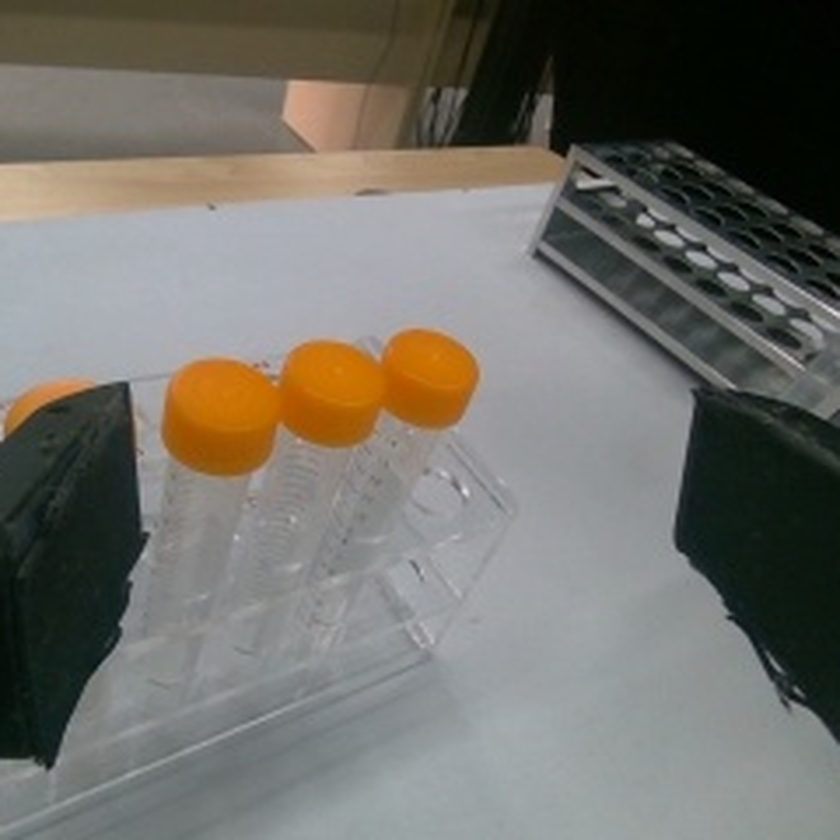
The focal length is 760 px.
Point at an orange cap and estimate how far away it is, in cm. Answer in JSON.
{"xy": [222, 411], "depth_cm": 13.3}
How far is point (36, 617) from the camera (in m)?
0.066
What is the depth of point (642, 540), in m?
0.314
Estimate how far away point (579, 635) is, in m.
0.271
